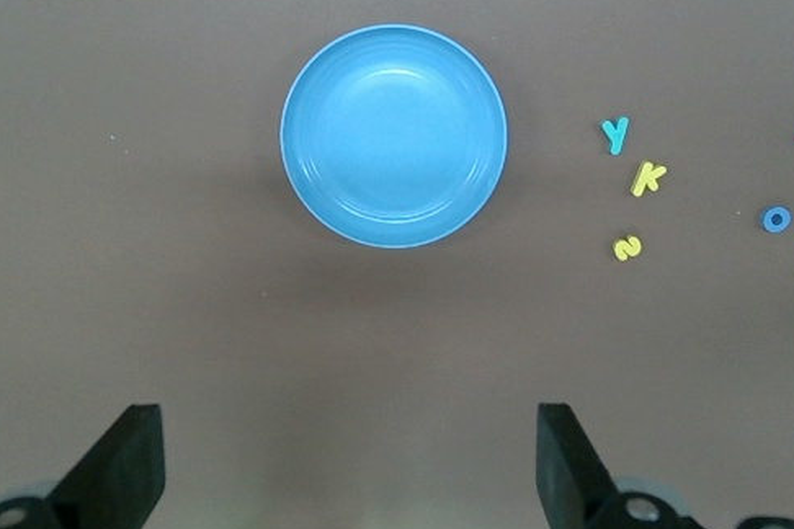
Q: Is the blue plate at (392, 115) more than 15 inches in width?
A: Nope
Q: distance camera the blue plate at (392, 115)
Say it as you would aloud.
A: Twenty-two inches
